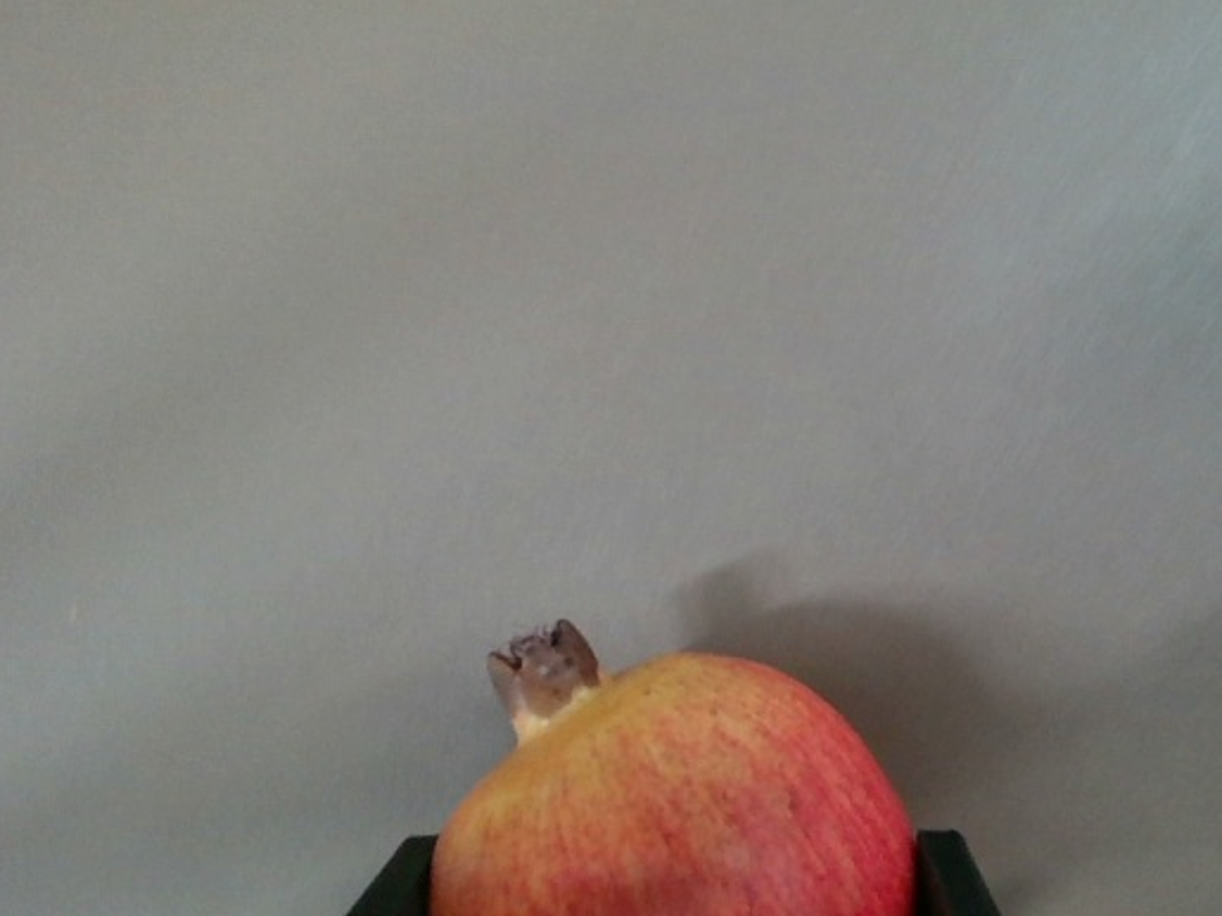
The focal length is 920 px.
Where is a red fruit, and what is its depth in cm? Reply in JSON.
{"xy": [675, 902], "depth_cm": 12.1}
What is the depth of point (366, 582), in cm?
19.7
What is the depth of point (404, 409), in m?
0.192
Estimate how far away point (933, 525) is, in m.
0.169
